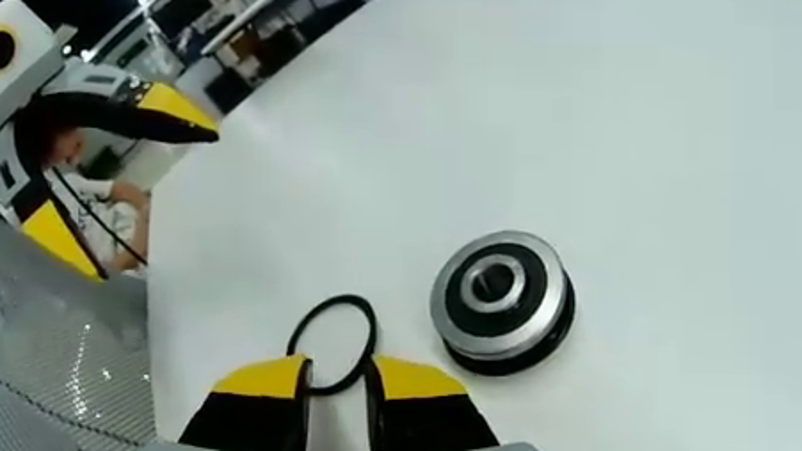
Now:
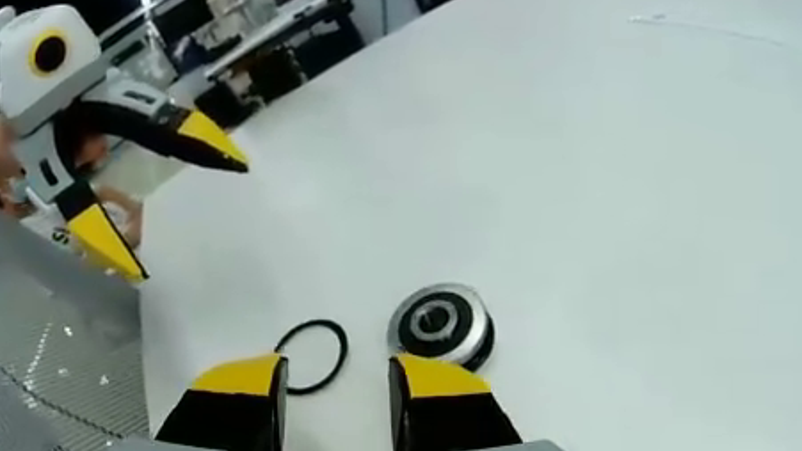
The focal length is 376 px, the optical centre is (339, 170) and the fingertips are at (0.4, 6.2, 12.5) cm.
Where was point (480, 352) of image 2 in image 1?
[560, 322]
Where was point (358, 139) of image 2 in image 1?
[365, 92]
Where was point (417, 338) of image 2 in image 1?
[471, 309]
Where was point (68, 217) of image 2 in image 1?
[23, 218]
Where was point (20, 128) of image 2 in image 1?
out of view
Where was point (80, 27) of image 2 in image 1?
[29, 18]
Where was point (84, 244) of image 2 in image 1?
[35, 244]
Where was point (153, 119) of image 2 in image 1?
[113, 99]
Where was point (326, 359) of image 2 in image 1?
[354, 347]
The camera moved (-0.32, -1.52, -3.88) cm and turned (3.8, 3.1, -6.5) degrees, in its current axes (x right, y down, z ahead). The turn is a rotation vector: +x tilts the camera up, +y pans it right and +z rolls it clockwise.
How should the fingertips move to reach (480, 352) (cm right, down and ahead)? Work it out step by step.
Same point in image 1: (560, 322)
Lens distortion: too large to triangulate
Estimated depth ≈ 12.4 cm
Right of the camera ≈ 5.4 cm
Down from the camera ≈ 6.9 cm
Offset = (right, down, depth) − fingertips = (5.4, 6.9, 12.4) − (0.4, 6.2, 12.5) = (5.0, 0.7, -0.1) cm
Would the fingertips close on that exact spot? maybe
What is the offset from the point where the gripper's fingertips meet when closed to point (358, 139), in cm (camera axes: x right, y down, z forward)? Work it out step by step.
Same point in image 1: (365, 92)
Lens distortion: too large to triangulate
Estimated depth ≈ 35.3 cm
Right of the camera = (x − centre x) × depth ÷ focal length = (358 − 339) × 35.3 ÷ 376 = 1.8 cm
Down from the camera = (y − centre y) × depth ÷ focal length = (139 − 170) × 35.3 ÷ 376 = -2.9 cm
Offset = (right, down, depth) − fingertips = (1.8, -2.9, 35.3) − (0.4, 6.2, 12.5) = (1.4, -9.1, 22.8) cm
Would the fingertips close on that exact spot? no
